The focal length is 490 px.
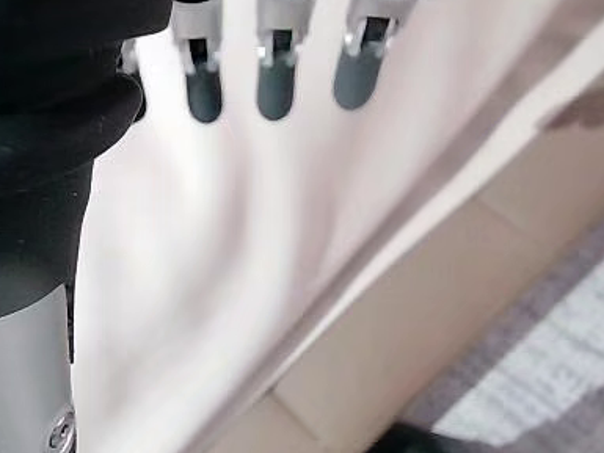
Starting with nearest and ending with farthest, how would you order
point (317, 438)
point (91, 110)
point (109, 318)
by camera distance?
1. point (91, 110)
2. point (109, 318)
3. point (317, 438)

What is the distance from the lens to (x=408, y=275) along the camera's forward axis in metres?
0.374

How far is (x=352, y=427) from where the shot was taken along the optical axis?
37.4 cm

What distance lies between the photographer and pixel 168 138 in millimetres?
251

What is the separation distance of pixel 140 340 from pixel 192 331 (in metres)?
0.031

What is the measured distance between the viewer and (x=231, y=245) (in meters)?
0.280

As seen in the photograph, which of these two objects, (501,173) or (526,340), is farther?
(526,340)

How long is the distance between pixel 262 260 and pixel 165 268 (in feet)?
0.195

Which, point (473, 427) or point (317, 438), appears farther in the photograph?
point (473, 427)

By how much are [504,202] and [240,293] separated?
0.212 m

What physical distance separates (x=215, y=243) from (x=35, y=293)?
0.701ft

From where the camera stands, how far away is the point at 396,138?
319 mm

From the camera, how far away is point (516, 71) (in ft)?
1.211

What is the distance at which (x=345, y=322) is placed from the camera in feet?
1.193

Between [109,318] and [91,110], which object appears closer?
[91,110]

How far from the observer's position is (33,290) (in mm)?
61

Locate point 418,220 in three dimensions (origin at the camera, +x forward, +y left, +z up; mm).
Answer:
(371, -79, 4)

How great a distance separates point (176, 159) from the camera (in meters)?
0.254

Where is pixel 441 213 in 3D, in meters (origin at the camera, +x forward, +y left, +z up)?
(0.380, -0.096, 0.009)

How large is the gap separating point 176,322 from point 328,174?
12.4 centimetres

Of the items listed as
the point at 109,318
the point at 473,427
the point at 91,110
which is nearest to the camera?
the point at 91,110

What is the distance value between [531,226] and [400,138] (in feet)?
0.461

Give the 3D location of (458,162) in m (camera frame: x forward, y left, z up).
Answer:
(0.374, -0.106, 0.044)
